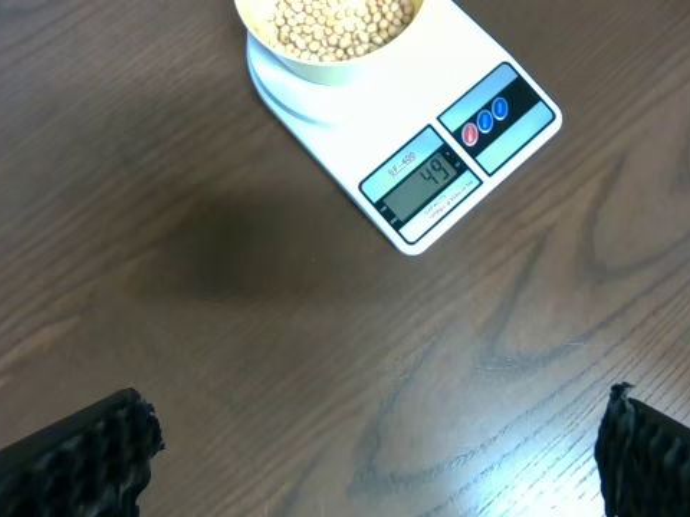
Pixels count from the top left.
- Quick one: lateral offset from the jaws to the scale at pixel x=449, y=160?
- right: 1.8 in
